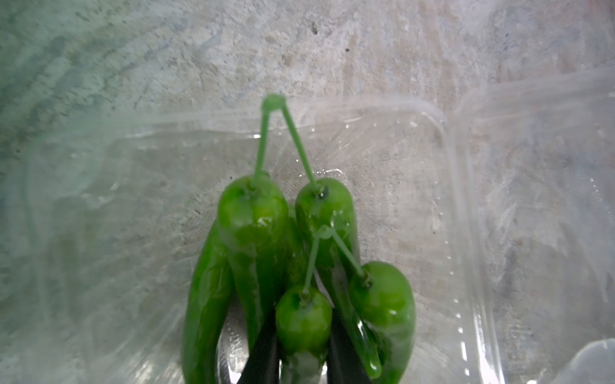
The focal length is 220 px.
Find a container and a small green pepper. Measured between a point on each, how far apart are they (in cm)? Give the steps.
Container: pixel (114, 191), depth ≈ 9.9 cm
Small green pepper: pixel (210, 295), depth ≈ 8.7 cm
Difference across the image ≈ 6.4 cm
Depth difference = 9.9 - 8.7 = 1.2 cm
Straight-line distance = √(difference across the image² + depth difference²) = √(6.4² + 1.2²) = 6.5 cm
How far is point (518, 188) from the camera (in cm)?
16.7
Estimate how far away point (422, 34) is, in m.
0.150
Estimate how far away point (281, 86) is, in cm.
12.2
